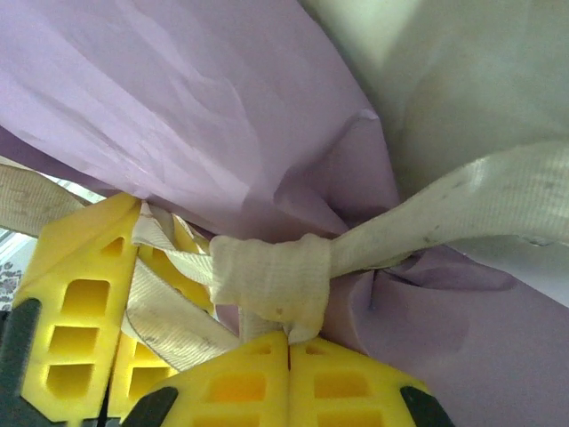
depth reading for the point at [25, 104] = 76 mm
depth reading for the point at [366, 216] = 91 mm
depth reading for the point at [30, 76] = 72 mm
